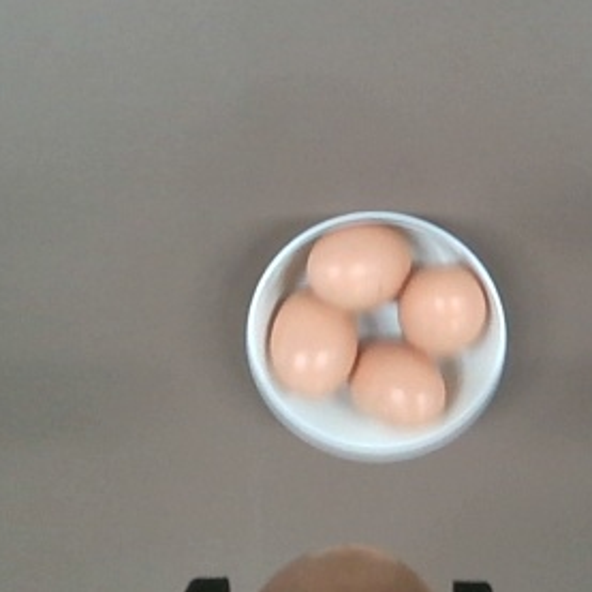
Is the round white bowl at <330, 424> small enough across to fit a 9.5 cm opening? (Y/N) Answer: N
